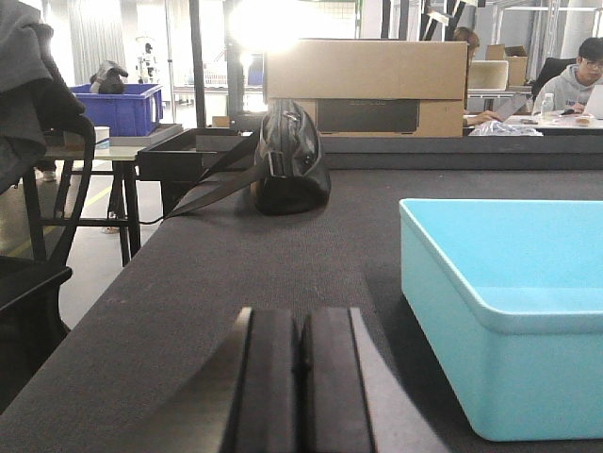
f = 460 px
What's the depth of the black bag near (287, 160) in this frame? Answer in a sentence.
The distance from the camera to the black bag near (287, 160) is 819 millimeters.
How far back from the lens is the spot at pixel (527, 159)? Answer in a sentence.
In camera coordinates, the spot at pixel (527, 159) has a depth of 1076 millimeters.
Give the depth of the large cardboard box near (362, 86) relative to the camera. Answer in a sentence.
The picture puts the large cardboard box near (362, 86) at a depth of 1115 millimeters.
